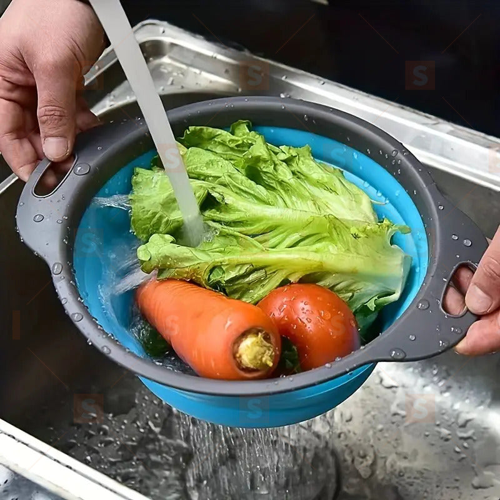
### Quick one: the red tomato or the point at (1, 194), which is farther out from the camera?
the point at (1, 194)

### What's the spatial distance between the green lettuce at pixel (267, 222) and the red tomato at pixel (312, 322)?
9 cm

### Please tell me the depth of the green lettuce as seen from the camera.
64 cm

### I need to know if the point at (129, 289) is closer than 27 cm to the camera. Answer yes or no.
no

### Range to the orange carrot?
58 cm

